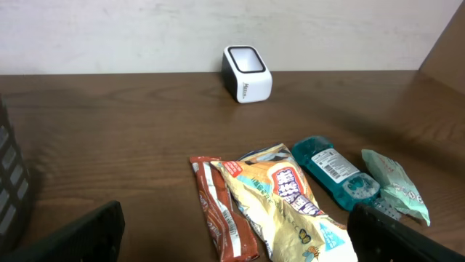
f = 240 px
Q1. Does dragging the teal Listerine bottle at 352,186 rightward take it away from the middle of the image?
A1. Yes

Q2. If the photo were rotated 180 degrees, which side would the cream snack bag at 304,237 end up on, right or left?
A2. Left

